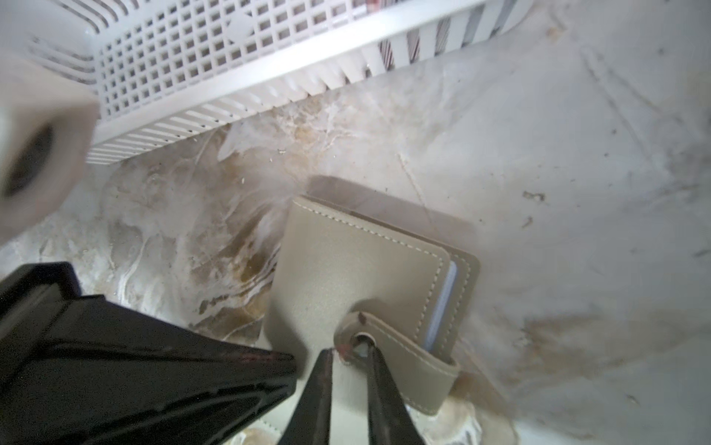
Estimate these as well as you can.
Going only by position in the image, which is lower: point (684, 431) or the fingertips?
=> Point (684, 431)
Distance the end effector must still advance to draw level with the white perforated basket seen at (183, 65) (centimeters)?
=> Roughly 9.8 centimeters
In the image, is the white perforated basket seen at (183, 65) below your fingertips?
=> No
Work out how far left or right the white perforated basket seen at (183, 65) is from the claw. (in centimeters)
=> Left by 9.5 centimeters
